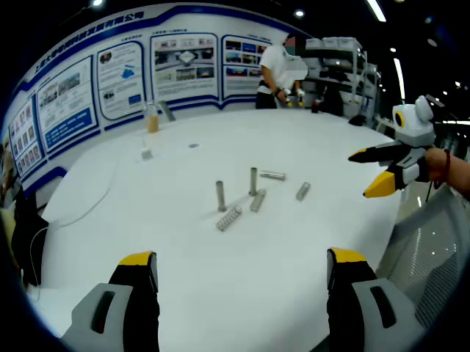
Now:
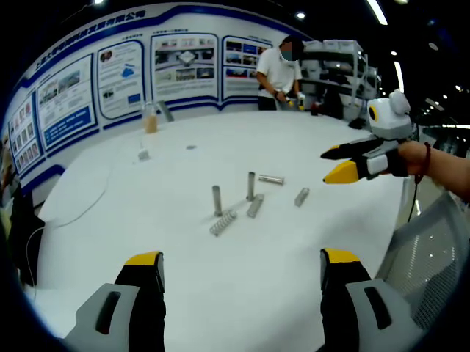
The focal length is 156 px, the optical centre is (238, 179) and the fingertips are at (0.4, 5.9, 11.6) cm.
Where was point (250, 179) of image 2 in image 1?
[253, 174]
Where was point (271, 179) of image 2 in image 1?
[272, 175]
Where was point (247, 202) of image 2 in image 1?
[250, 196]
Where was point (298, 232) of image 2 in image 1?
[300, 228]
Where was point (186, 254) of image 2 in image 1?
[191, 250]
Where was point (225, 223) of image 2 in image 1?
[231, 219]
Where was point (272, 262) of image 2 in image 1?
[276, 256]
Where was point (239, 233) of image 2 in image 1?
[244, 228]
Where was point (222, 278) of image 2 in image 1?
[227, 272]
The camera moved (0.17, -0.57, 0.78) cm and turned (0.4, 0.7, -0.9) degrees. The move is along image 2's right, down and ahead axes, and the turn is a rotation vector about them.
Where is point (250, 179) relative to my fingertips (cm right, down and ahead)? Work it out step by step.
Same point in image 1: (253, 174)
Lens distortion: small
Corrected for the turn = (253, 174) rotated by (-0.4, -0.7, 0.9) degrees = (251, 175)
Shift in y = 175 − 179 = -4 px, too small to triangulate
Depth ≈ 27.2 cm
Right of the camera = (x − centre x) × depth / focal length = (250 − 238) × 27.2 / 156 = 2.1 cm
Down from the camera = (y − centre y) × depth / focal length = (179 − 179) × 27.2 / 156 = 0.0 cm
From the fingertips = (right, down, depth) − fingertips = (2.1, 0.0, 27.2) − (0.4, 5.9, 11.6) = (1.7, -5.9, 15.6) cm
If I closed now, would that point be between the fingertips? no
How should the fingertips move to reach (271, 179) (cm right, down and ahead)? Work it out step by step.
Same point in image 1: (272, 175)
Lens distortion: small
Corrected for the turn = (272, 175) rotated by (-0.4, -0.7, 0.9) degrees = (270, 177)
Shift in y = 177 − 179 = -2 px, too small to triangulate
Depth ≈ 34.7 cm
Right of the camera = (x − centre x) × depth / focal length = (271 − 238) × 34.7 / 156 = 7.3 cm
Down from the camera = (y − centre y) × depth / focal length = (179 − 179) × 34.7 / 156 = 0.0 cm
From the fingertips = (right, down, depth) − fingertips = (7.3, 0.0, 34.7) − (0.4, 5.9, 11.6) = (6.9, -5.9, 23.1) cm
If I closed now, would that point be between the fingertips? no
